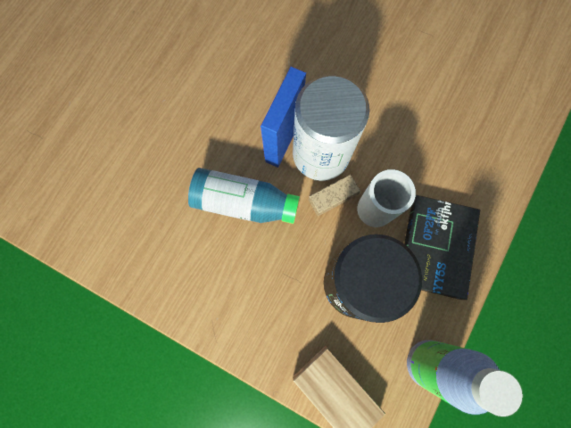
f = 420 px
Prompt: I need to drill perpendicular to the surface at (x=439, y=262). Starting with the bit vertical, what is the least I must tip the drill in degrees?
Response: approx. 0 deg

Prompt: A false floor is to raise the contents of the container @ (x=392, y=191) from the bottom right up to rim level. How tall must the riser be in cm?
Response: approx. 7 cm

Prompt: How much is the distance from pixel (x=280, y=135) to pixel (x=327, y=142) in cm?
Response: approx. 6 cm

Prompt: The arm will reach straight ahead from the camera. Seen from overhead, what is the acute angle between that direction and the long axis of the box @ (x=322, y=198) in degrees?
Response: approx. 61 deg

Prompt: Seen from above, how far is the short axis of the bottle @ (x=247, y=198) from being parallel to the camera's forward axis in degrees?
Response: approx. 13 deg

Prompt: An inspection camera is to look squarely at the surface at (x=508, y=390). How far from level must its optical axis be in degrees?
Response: approx. 90 deg

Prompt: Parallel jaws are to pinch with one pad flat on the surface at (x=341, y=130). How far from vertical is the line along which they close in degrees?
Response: approx. 0 deg

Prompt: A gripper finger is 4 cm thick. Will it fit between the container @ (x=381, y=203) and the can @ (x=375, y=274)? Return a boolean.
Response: false

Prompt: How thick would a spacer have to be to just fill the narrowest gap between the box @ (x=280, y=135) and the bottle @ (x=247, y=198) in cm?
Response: approx. 3 cm

